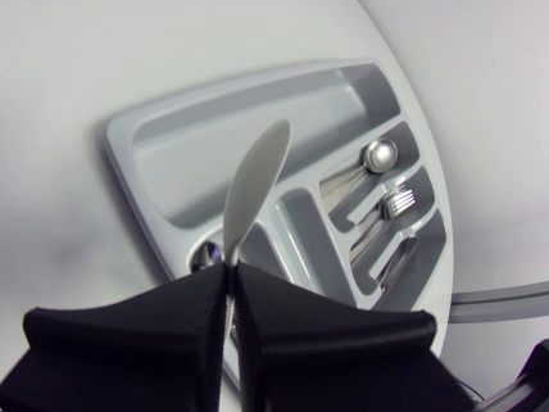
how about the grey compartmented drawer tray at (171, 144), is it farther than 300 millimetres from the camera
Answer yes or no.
no
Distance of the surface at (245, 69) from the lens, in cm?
26.9 centimetres
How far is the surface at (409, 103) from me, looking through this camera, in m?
0.549 metres
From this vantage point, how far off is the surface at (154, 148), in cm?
19.5 centimetres
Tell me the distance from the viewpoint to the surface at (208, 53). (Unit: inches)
9.6 inches
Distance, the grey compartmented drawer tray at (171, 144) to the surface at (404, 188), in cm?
31.8 centimetres
